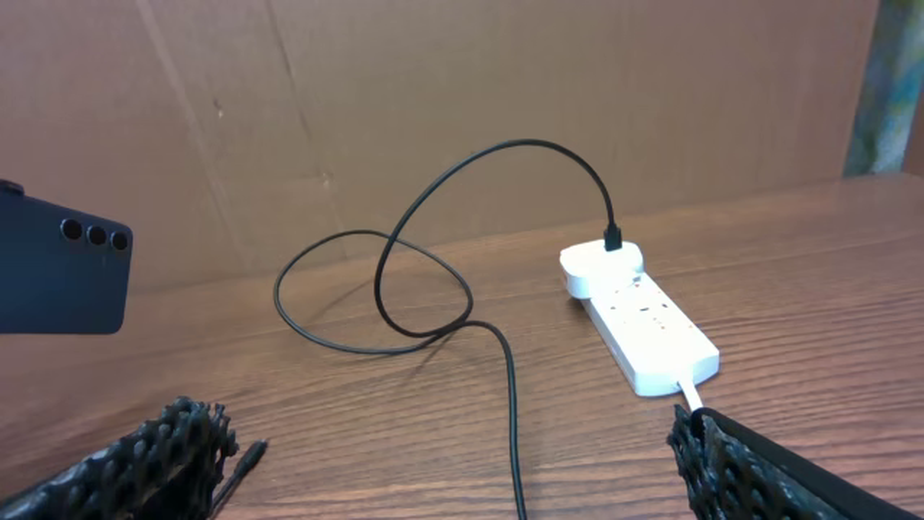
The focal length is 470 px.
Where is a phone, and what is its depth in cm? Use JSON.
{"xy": [65, 247], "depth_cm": 28.0}
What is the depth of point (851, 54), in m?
0.528
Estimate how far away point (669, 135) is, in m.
0.571
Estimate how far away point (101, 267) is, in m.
0.301
